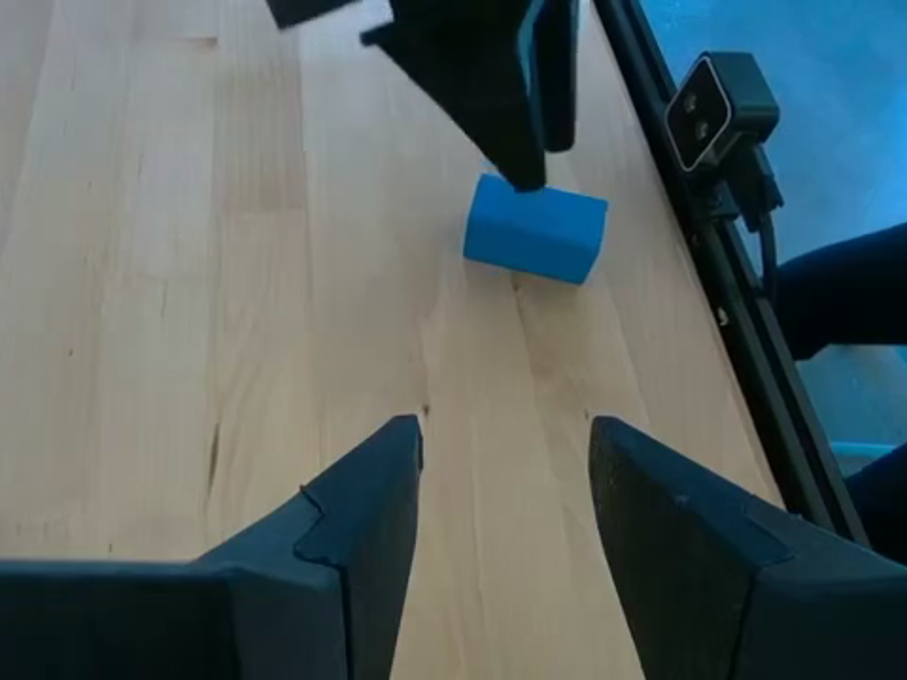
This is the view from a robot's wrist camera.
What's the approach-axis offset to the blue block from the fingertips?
about 186 mm
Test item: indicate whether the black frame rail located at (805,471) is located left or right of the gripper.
right
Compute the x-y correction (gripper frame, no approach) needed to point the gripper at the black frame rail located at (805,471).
right by 148 mm / down by 86 mm
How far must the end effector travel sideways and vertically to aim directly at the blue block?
right by 32 mm / up by 10 mm
